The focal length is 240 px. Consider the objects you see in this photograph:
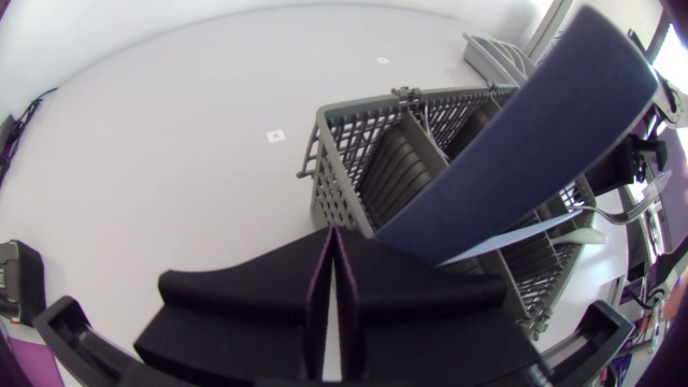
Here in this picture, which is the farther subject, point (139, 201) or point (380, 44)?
point (380, 44)

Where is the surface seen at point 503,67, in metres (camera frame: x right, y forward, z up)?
(0.377, 0.406, 0.241)

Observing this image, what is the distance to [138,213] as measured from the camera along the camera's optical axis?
0.179 m

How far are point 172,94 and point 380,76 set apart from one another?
0.973 feet

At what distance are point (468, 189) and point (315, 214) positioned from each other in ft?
0.481

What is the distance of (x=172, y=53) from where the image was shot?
0.314m

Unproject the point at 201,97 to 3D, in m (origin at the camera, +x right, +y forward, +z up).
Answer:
(-0.167, 0.266, 0.099)

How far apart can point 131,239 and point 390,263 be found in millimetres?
233

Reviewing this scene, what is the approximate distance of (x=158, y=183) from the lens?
19.9cm

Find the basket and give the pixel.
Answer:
(366, 172)

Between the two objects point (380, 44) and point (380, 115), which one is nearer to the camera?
point (380, 115)

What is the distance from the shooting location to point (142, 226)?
174 millimetres

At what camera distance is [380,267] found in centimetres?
5.8

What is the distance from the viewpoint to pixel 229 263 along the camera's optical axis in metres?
0.176

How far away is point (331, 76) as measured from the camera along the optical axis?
317 mm

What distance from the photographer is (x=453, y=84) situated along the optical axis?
36.7 centimetres

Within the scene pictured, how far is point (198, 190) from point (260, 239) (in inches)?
3.05
